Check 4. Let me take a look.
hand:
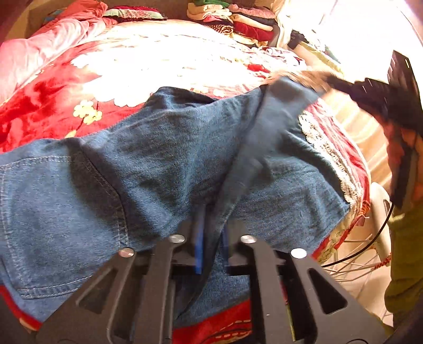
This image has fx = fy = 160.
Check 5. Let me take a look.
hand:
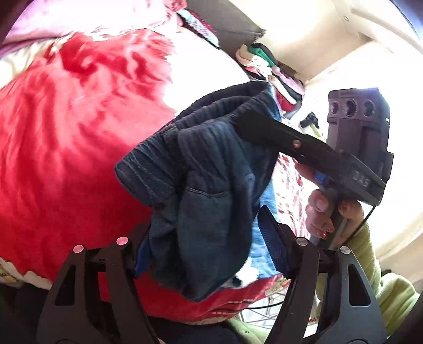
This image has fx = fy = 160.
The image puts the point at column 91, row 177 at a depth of 12.1 cm.
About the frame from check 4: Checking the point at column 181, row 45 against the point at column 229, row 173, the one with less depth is the point at column 229, row 173.
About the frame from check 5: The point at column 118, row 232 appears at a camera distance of 11.9 cm.
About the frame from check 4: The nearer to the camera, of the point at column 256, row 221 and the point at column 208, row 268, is the point at column 208, row 268.
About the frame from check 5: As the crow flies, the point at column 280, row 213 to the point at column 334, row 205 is 21.6 cm.
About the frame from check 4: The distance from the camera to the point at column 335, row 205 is 17.3 cm.
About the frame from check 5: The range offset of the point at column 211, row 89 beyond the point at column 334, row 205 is 29.5 cm.
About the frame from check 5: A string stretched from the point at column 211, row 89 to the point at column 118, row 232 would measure 41.9 cm.
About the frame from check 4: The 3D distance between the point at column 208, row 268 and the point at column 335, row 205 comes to 19.1 cm.
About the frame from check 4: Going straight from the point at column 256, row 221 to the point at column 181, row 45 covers 47.5 cm.
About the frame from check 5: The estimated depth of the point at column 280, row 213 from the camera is 33.0 cm.
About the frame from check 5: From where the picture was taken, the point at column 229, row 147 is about 8.7 cm away.
